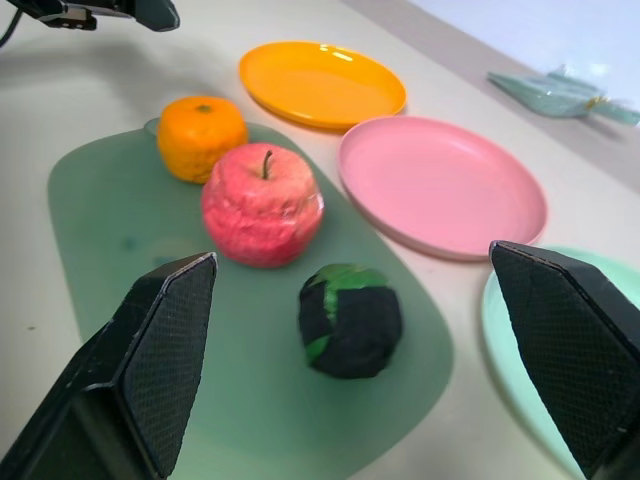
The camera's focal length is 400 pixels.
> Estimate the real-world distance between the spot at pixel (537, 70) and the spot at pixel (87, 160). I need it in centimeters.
Around 68.3 centimeters.
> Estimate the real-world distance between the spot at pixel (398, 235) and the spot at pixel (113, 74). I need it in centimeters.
Around 34.2 centimeters.
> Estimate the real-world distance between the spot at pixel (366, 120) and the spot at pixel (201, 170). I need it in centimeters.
Around 19.1 centimeters.
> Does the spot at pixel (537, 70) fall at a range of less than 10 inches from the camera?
No
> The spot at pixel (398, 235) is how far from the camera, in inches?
12.1 inches.
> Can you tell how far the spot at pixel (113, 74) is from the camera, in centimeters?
The spot at pixel (113, 74) sits about 41.4 centimeters away.
